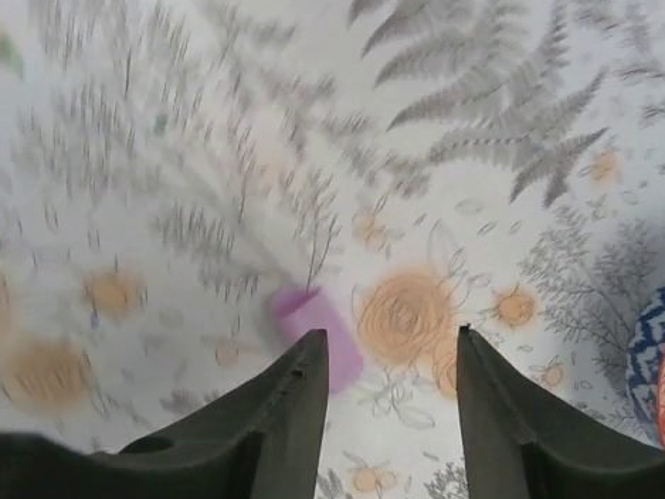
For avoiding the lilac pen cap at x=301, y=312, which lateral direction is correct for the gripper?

right

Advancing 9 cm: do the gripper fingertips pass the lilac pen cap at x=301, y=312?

yes

